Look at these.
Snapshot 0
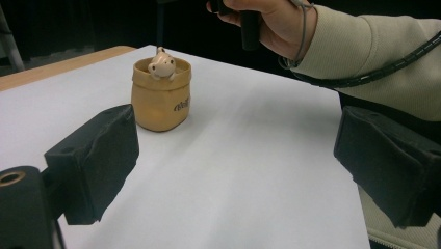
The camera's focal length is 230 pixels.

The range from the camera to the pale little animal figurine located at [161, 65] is 10in.
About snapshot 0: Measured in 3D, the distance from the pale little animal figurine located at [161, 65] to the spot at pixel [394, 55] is 11in.
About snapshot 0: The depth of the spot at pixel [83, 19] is 88in.
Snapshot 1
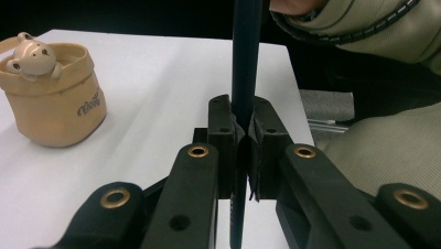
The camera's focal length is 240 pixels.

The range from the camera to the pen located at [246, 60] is 3in.
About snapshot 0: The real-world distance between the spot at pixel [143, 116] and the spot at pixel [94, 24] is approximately 54in.
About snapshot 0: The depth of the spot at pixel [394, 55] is 11in.
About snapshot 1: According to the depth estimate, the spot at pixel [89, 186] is 8in from the camera.
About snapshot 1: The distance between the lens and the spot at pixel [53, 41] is 19in.
